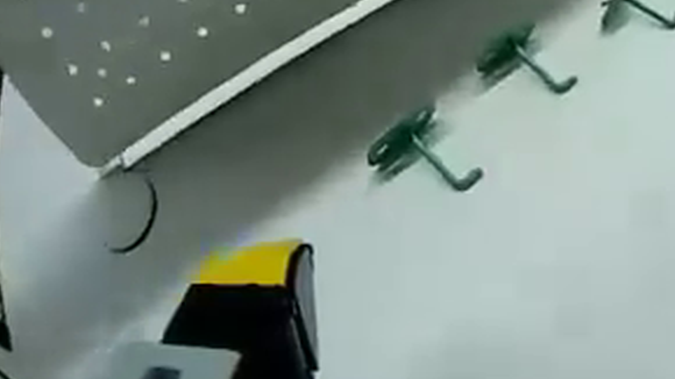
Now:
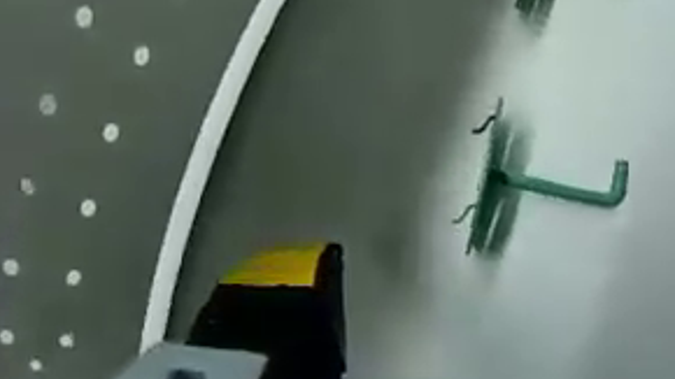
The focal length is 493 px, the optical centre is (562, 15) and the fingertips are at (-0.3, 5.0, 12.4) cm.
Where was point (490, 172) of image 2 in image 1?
[408, 134]
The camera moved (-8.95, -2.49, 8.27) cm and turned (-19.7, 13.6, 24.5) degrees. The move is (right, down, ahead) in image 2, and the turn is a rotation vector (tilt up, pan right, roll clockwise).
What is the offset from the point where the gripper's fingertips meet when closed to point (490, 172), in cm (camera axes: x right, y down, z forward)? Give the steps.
Match in image 1: (408, 134)
Lens distortion: small
Corrected for the turn = (408, 134) rotated by (19.7, -13.6, -24.5) degrees = (313, 51)
Parallax in x = 313 - 490 = -177 px
Pixels from centre = 313 - 562 = -249 px
Depth = (focal length * move right - pixels from centre * move ahead) / parallax = (493 * (-8.95) - (-249) * 8.27) / (-177) = (-4412.35 - (-2059.23)) / (-177) = -2353.12 / (-177) = 13.3 cm
Right of the camera: about -2.0 cm
Down from the camera: about 4.4 cm
From the fingertips = (right, down, depth) - fingertips = (-2.0, 4.4, 13.3) - (-0.3, 5.0, 12.4) = (-1.7, -0.6, 0.9) cm
Between the fingers? maybe
